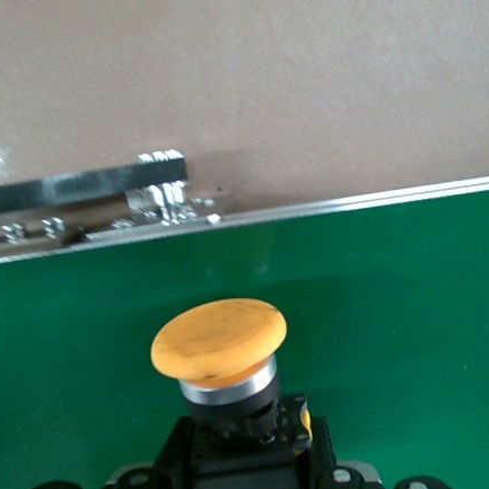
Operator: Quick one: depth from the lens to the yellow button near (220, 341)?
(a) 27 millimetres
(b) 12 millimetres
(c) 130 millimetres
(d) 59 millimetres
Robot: (c)
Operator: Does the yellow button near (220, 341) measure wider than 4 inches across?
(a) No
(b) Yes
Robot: (a)
